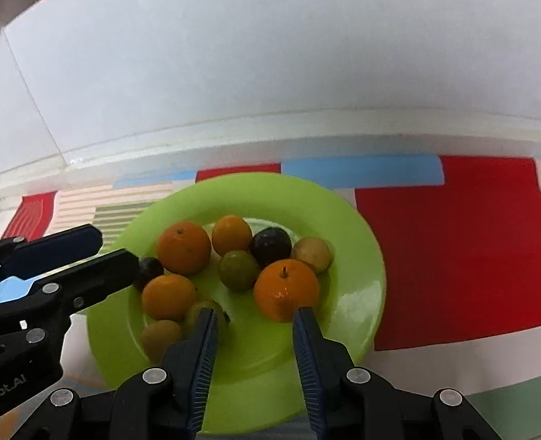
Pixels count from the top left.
How far does the camera sit from the spot at pixel [212, 75] in m? Digits only. Answer: 0.262
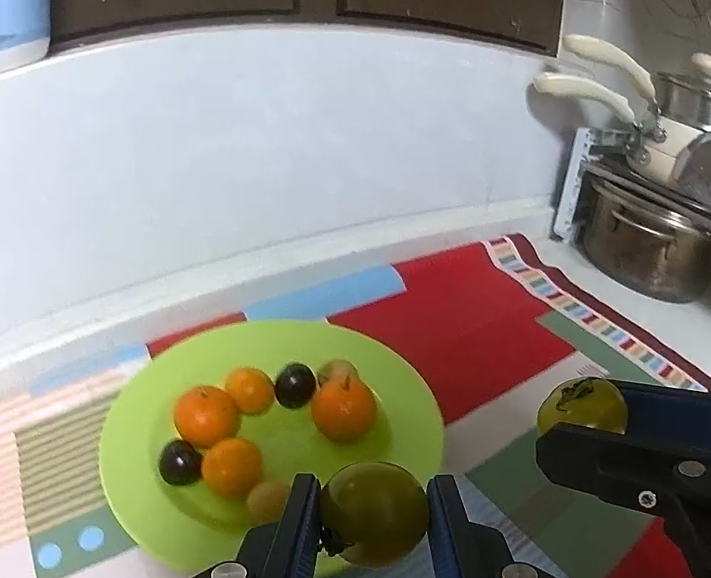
How far does the camera sit from the spot at pixel [696, 468] in m? Digits only. Answer: 0.083
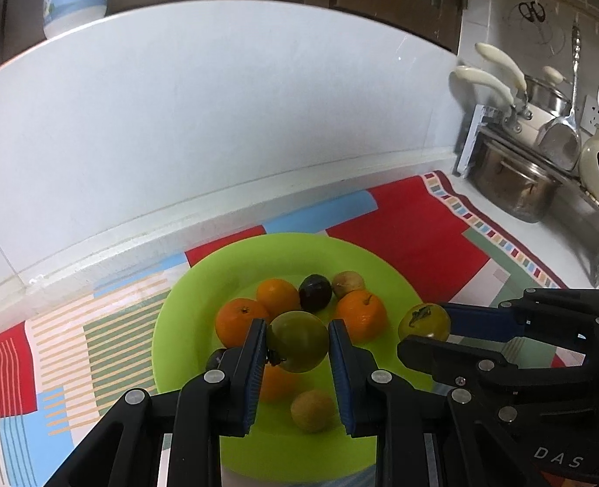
How far does the camera sit from the spot at pixel [416, 243] in m? Digits only. Answer: 0.299
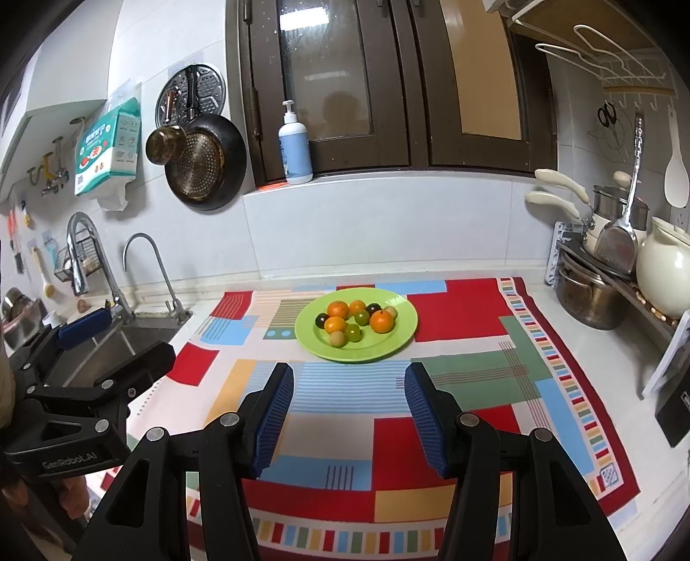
How far does the camera sit from the spot at pixel [272, 485] in m? Digits only. Answer: 0.235
